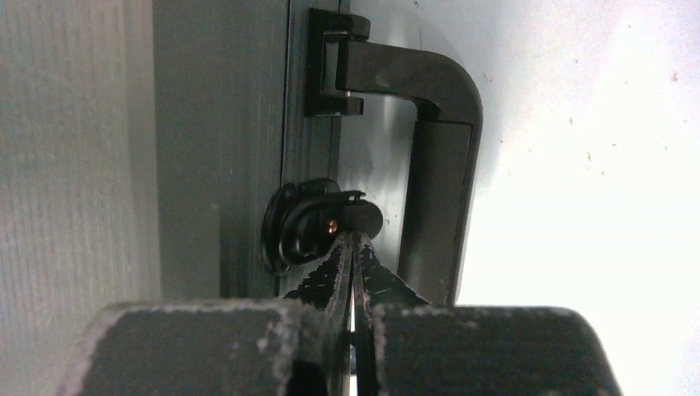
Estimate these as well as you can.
Depth estimate for the surface at x=656, y=362, please. Answer in metres. Just the number.
0.138
More than 0.28 m between the camera and the surface at x=638, y=341?
No
Need to know the nearer one: the surface at x=527, y=125 or the surface at x=224, y=369.
surface at x=224, y=369
How far is the surface at x=656, y=362 away from the surface at x=527, y=125? Answer in metres. Just the number.
0.106
What's the range from the camera to the surface at x=527, y=209? Answer in metres. Just the number.
0.147
